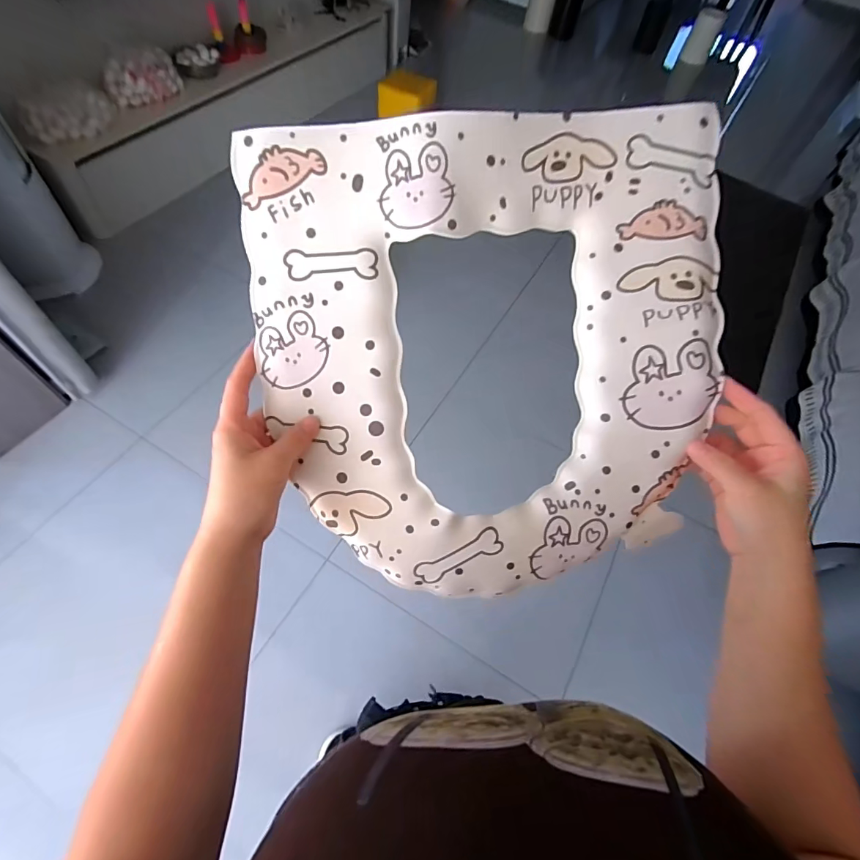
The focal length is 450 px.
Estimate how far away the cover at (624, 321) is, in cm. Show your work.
Edge pixels: (251, 318), (725, 318)
True size: about 40.2 cm
Size in pixels = 725 - 251 = 474 px
Distance from the camera = focal length * true size / size in pixels = 450 * 40.2 / 474 = 38.2 cm
